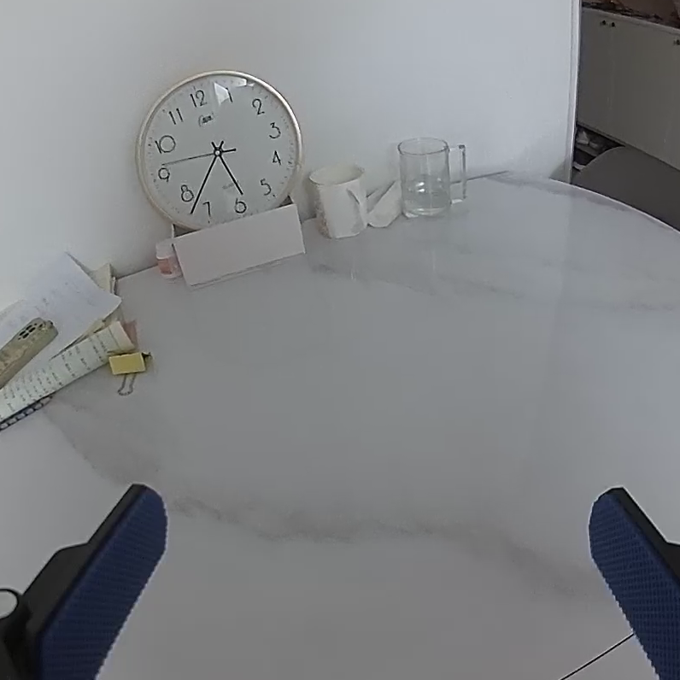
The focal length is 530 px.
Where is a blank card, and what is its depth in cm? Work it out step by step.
Pixel: (240, 243)
Edge pixels: (178, 265), (302, 227)
Span in the image = √((302 − 178)² + (265 − 227)²) = 130 px
Actual span ≈ 19.5 cm
Depth = focal length × actual span ÷ span in the image = 530 × 19.5 ÷ 130 = 79.5 cm
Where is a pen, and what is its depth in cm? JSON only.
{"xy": [2, 425], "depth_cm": 57.2}
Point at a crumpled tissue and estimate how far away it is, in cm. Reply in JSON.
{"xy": [383, 206], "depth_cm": 84.9}
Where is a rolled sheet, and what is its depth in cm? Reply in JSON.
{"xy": [43, 383], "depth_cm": 59.5}
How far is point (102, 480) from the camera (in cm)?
50.6
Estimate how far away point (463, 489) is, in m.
0.473
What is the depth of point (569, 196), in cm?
88.9
